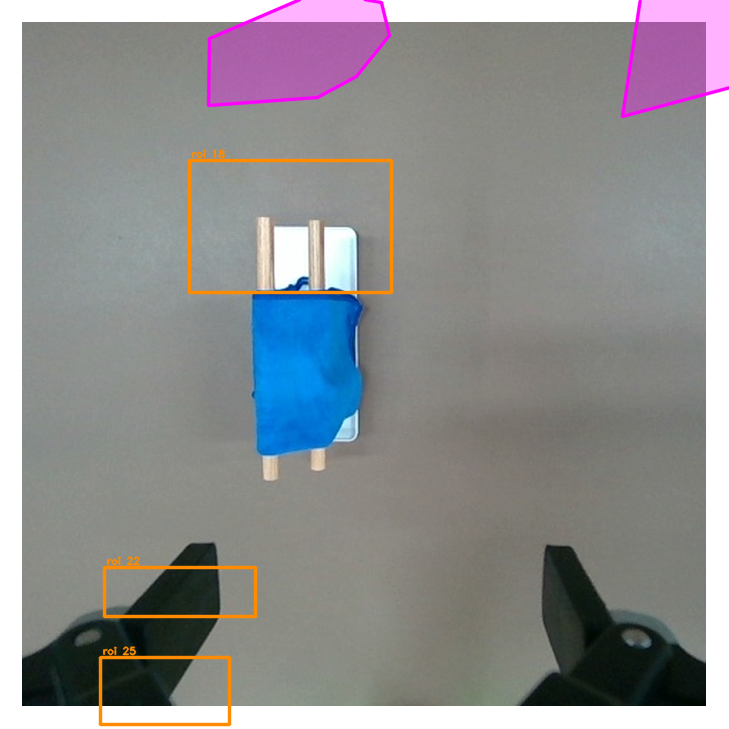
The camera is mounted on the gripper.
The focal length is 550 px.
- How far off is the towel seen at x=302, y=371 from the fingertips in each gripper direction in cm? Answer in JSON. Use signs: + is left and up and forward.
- {"left_cm": 9.5, "up_cm": 3.0, "forward_cm": 35.1}
